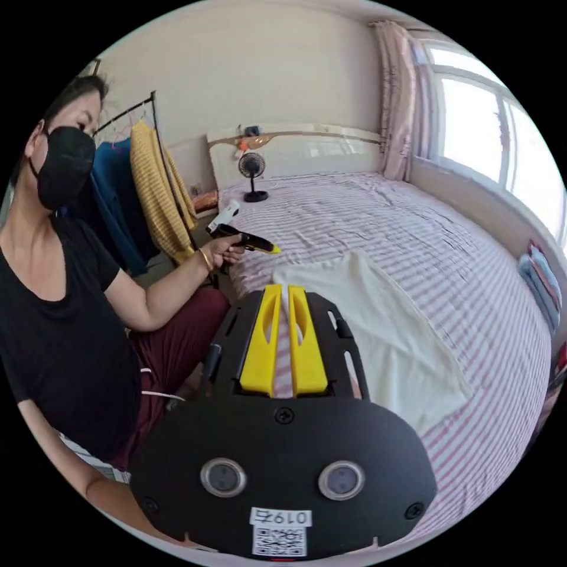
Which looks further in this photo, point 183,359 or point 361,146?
point 361,146

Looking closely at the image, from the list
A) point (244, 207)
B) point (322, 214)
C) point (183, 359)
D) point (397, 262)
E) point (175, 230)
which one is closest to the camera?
point (183, 359)

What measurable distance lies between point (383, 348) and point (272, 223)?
0.766m

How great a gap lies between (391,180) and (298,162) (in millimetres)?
1227

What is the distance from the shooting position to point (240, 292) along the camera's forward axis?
0.547 m

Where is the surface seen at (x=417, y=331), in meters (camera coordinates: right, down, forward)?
(0.353, 0.119, 0.351)

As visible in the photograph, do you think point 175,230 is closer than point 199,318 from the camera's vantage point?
No

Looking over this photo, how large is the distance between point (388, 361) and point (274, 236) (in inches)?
25.97

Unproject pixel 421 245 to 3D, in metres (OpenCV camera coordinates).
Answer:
(0.694, -0.209, 0.662)

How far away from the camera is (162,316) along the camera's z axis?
0.417 meters

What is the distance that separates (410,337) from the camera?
0.348 m

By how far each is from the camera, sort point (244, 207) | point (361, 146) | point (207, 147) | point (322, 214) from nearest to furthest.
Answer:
point (322, 214) → point (244, 207) → point (207, 147) → point (361, 146)

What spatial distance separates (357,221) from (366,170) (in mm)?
1647

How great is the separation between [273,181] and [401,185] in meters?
1.543

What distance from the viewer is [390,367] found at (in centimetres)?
30.7

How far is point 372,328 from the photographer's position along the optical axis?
14.89 inches

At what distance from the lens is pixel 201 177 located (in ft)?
4.648

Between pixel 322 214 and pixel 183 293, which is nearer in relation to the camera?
pixel 183 293

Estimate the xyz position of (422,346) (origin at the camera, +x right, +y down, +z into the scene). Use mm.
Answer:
(352, 152, 322)

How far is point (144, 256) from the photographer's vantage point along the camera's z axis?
775 mm

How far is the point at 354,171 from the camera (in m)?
1.726

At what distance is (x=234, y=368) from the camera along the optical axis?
0.065 meters
